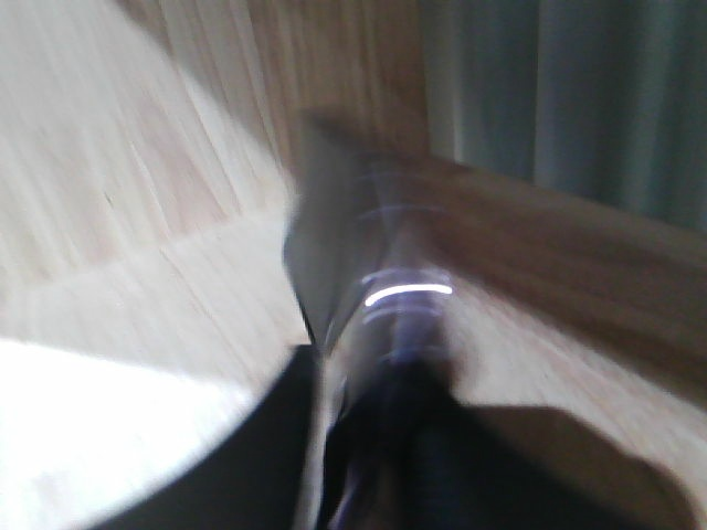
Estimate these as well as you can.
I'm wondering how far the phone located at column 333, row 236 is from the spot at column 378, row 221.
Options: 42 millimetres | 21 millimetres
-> 42 millimetres
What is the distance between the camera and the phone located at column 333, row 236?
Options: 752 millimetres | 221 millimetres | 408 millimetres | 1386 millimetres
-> 221 millimetres
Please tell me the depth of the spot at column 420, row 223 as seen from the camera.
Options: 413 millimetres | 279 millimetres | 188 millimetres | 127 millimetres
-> 279 millimetres
